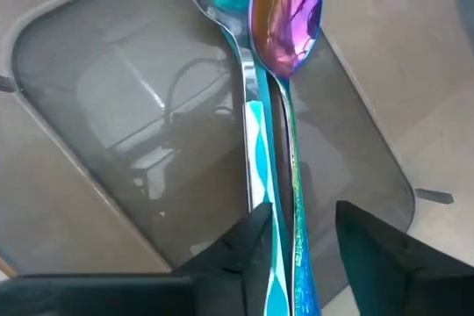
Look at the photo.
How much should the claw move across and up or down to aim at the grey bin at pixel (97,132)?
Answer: 8.3 cm left and 2.7 cm up.
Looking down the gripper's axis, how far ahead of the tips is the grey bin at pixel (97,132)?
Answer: 1.5 cm.
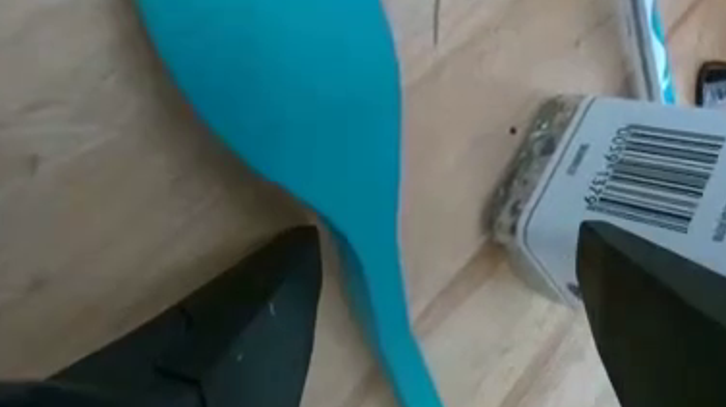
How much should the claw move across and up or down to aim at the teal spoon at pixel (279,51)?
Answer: 2.5 cm left and 3.6 cm up.
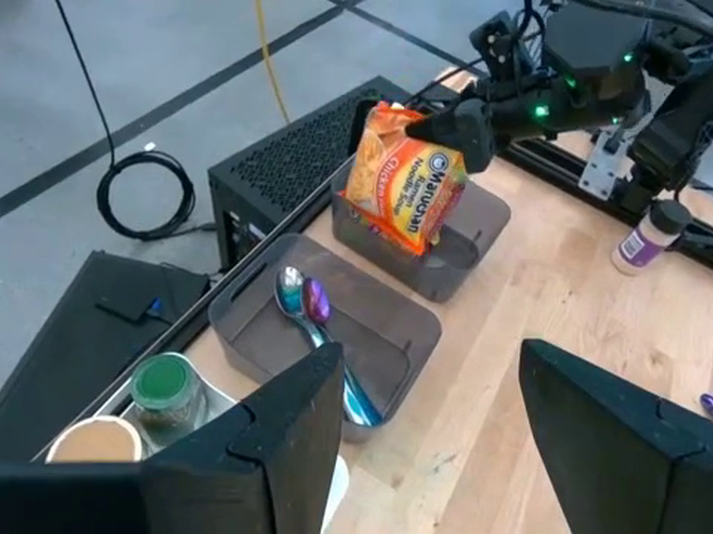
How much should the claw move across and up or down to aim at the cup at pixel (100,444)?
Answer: 20.4 cm left and 16.6 cm down.
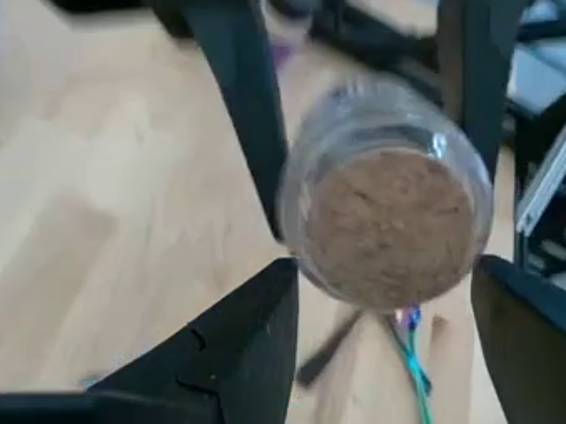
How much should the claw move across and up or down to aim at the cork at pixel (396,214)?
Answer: 0.1 cm right and 1.9 cm up.
